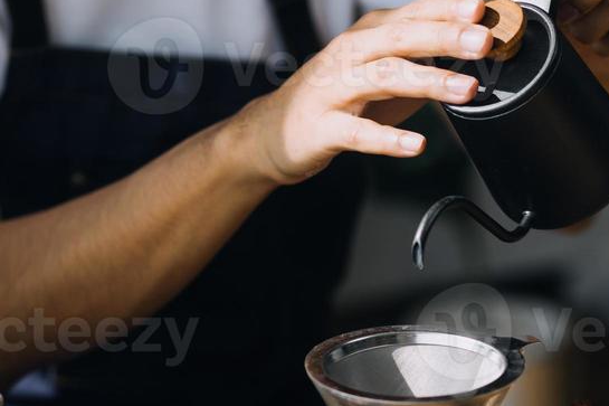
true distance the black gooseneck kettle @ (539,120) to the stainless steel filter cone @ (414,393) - 16.0 cm.
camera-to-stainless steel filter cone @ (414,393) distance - 101.5 cm.
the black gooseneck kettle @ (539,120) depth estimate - 105.4 cm.
